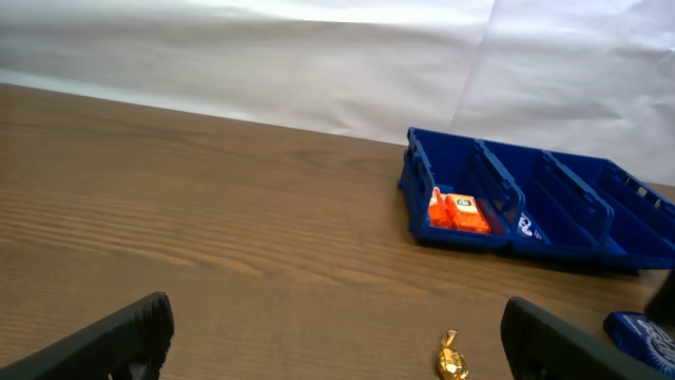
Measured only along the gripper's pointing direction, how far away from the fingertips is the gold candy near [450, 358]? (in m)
0.111 meters
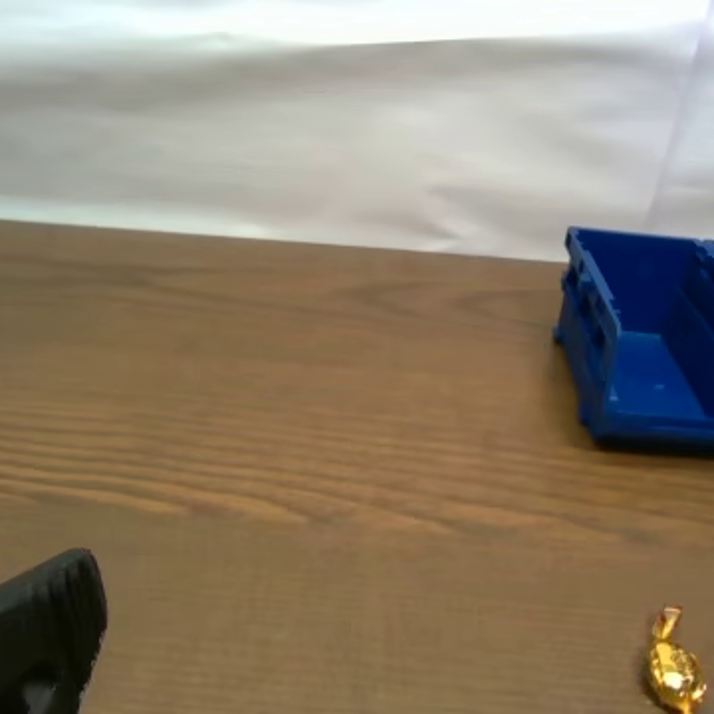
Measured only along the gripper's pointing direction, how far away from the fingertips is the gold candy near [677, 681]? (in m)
0.102 meters
